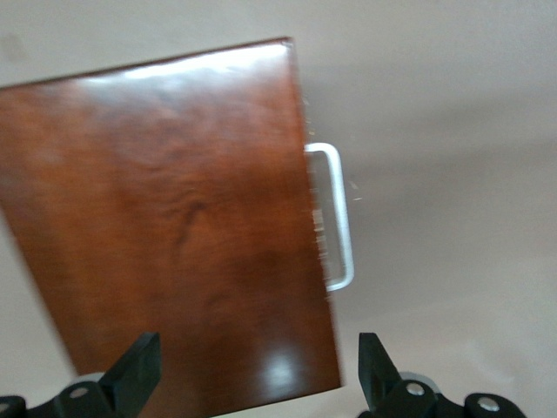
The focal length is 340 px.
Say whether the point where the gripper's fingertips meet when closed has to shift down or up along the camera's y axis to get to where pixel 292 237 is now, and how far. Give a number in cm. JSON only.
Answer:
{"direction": "up", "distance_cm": 4.0}

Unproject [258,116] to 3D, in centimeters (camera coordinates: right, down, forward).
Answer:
(-1.8, -7.7, 26.9)

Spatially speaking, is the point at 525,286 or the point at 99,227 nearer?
the point at 99,227

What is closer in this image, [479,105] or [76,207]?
[76,207]

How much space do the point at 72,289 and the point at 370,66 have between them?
442 millimetres

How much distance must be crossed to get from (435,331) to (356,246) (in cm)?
22.9

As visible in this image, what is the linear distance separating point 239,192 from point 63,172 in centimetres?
14.0

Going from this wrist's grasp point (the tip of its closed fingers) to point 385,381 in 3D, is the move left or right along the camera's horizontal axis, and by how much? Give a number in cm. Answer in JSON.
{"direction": "right", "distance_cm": 4.5}

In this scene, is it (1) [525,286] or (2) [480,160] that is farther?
(1) [525,286]

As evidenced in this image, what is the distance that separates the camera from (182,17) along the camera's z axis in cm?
42.6

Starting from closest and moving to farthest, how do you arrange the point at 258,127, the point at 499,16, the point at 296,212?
the point at 258,127, the point at 296,212, the point at 499,16

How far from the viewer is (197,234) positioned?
0.292m

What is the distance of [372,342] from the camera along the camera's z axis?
136 mm

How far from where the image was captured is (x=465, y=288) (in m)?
0.580

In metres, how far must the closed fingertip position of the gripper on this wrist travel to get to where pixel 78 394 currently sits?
0.081

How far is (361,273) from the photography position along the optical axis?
1.822ft

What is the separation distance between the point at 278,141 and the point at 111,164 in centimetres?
13.5

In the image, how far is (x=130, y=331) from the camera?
312 mm

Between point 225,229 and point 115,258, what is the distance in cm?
9.9

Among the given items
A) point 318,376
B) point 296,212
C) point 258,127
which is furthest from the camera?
point 318,376

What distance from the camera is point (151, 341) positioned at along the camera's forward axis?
0.466 ft

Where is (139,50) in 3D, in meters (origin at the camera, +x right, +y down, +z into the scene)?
(-0.183, -0.209, 0.433)

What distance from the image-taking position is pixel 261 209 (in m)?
0.291

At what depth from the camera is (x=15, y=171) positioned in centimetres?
26.2

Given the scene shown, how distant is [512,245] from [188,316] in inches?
21.20

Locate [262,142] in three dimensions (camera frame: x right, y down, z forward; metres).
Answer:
(-0.015, -0.057, 0.275)

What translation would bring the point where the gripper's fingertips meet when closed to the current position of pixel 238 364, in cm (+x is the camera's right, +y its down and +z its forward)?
(-3.2, 9.0, 17.2)
